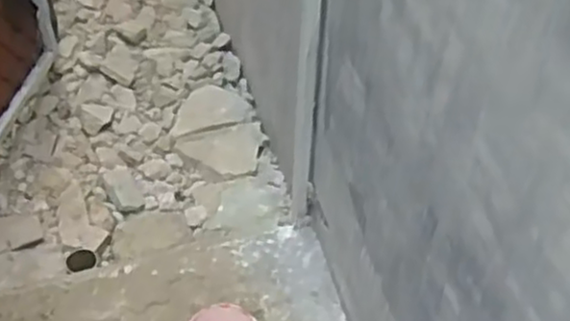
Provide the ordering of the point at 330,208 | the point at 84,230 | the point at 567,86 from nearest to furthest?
1. the point at 567,86
2. the point at 330,208
3. the point at 84,230

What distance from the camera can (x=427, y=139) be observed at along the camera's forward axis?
1.111m

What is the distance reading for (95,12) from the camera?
2.588 meters

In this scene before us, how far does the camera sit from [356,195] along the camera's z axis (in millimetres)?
1511

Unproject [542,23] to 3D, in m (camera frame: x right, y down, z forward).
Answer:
(0.268, -0.141, 0.799)

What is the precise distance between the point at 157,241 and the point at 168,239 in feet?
0.098

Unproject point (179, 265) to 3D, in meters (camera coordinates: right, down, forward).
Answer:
(-0.261, 0.260, 1.792)

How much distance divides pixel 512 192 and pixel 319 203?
859 mm

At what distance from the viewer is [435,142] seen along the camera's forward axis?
42.91 inches

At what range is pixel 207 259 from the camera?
5.940 ft

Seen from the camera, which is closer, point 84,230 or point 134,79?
point 84,230

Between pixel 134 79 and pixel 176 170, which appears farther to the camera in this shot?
pixel 134 79

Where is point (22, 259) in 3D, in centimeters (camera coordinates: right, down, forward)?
(-67.6, 25.7, 186.6)

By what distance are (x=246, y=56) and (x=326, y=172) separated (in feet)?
2.378

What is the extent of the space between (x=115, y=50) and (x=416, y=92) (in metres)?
1.540

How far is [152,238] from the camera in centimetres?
188.3

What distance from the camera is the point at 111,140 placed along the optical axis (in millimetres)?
2176

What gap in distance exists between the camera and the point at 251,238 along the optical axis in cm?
186.0

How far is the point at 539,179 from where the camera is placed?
854 millimetres

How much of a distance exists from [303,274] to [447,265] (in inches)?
27.21

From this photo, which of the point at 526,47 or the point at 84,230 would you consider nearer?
the point at 526,47

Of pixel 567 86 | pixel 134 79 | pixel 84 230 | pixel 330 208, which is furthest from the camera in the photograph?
pixel 134 79

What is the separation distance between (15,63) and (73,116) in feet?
0.750
